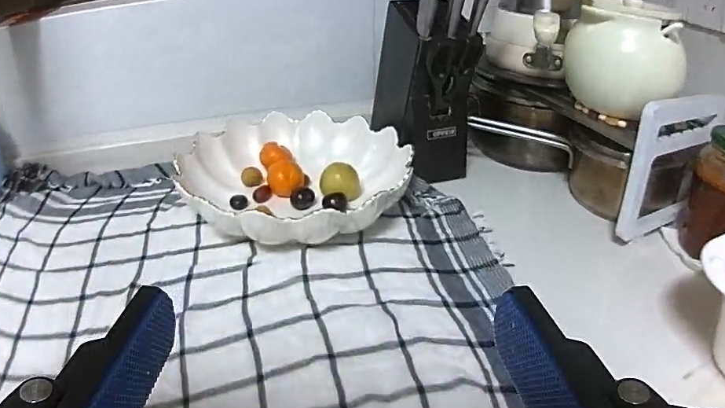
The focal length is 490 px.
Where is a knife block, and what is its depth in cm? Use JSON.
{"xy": [426, 94], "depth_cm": 60.7}
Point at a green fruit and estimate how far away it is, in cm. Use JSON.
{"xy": [338, 178], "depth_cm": 57.6}
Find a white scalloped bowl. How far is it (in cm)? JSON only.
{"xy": [210, 169], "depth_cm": 62.3}
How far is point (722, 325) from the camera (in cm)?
29.9
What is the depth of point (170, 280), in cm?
46.5
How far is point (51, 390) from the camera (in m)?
0.073
